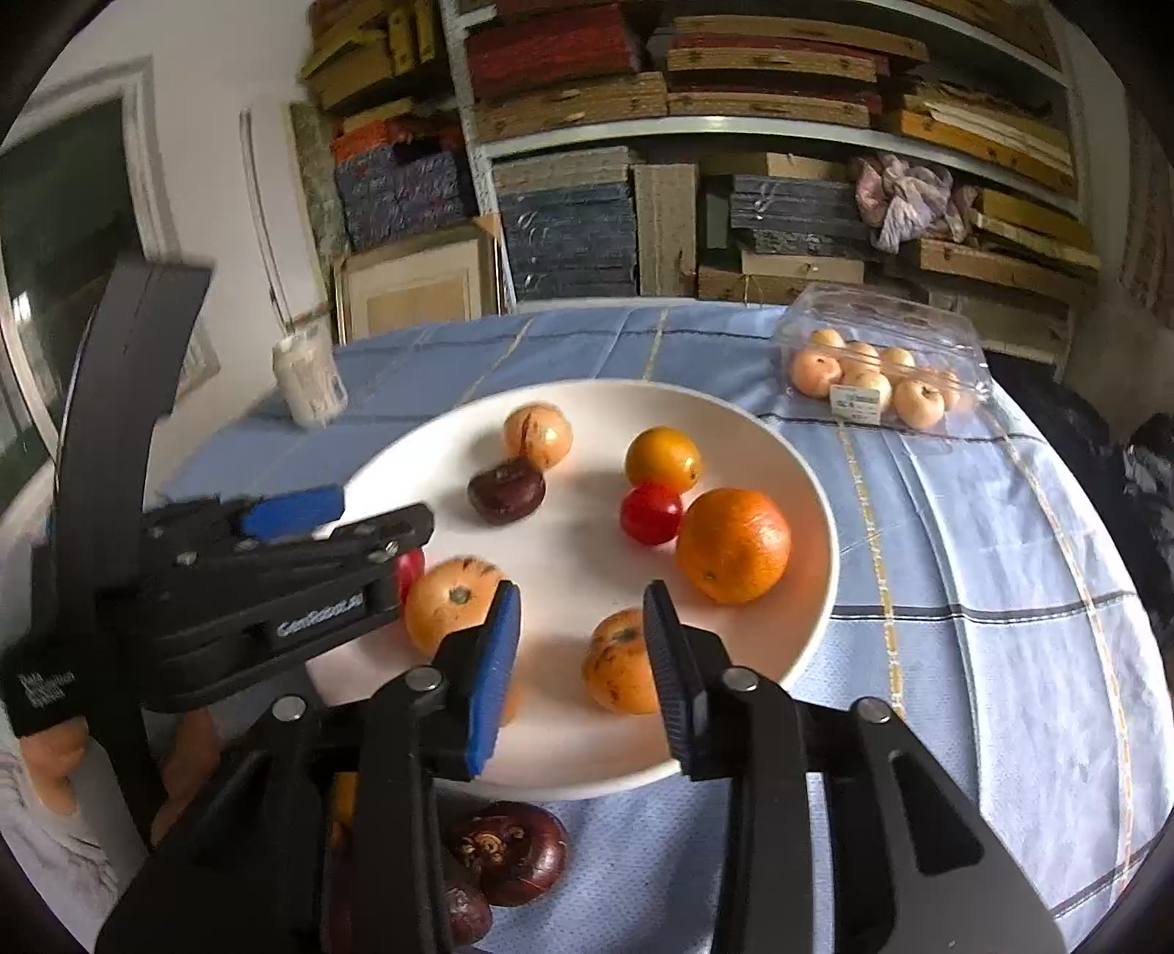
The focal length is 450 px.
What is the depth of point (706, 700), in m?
0.070
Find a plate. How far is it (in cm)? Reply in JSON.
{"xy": [572, 561], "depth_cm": 22.0}
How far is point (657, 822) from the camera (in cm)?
12.4
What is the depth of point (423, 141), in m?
1.213
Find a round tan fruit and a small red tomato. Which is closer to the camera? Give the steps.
Round tan fruit: at (919, 402), depth ≈ 26.0 cm
Small red tomato: at (650, 511), depth ≈ 20.7 cm
Compare the depths: 20.7 < 26.0
Closer: small red tomato
